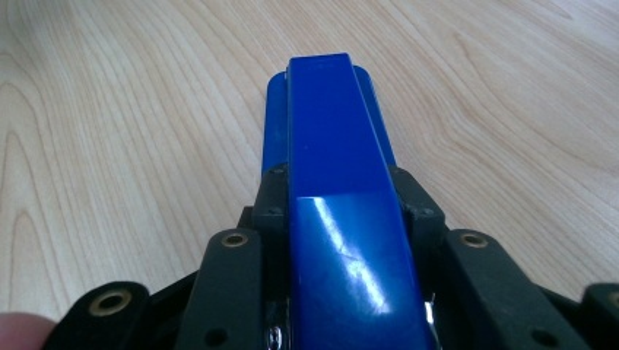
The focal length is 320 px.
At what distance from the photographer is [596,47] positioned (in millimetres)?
158

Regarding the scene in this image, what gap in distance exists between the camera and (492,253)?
65 millimetres

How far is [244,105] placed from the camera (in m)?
0.156

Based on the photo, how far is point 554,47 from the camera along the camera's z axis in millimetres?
160

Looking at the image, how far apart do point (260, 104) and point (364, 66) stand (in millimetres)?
57

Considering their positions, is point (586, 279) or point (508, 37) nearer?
point (586, 279)

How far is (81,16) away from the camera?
0.200 m

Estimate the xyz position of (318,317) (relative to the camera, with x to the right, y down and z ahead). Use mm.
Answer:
(2, 29, 64)

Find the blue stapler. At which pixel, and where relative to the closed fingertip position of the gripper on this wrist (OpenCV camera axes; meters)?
(339,191), offset (-0.001, -0.002, -0.035)

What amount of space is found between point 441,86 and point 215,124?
0.111 metres

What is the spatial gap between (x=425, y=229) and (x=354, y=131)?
33 millimetres

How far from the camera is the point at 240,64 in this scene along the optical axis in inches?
6.68

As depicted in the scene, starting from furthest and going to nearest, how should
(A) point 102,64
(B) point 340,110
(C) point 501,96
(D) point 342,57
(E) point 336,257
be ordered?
(A) point 102,64 > (C) point 501,96 > (D) point 342,57 > (B) point 340,110 > (E) point 336,257

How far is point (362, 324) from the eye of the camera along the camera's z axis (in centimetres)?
6.3

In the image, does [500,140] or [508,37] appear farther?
[508,37]

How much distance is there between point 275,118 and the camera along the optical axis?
0.447ft

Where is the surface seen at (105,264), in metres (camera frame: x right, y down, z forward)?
(-0.080, 0.035, 0.124)

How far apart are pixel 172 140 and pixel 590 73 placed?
0.660 feet
